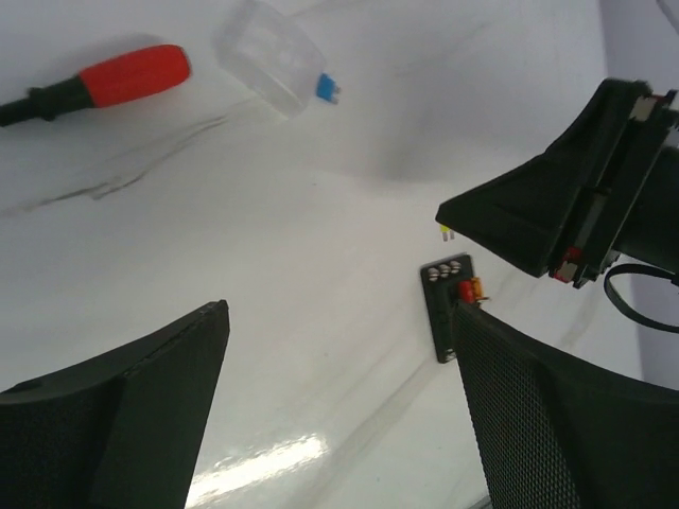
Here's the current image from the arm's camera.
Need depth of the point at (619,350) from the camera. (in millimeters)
596 millimeters.
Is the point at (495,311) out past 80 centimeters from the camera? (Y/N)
N.
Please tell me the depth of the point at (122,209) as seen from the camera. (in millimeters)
226 millimeters.
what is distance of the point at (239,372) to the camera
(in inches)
10.1 inches.
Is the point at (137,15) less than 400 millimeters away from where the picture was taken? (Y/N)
Y.
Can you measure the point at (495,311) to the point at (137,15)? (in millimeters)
387 millimeters.
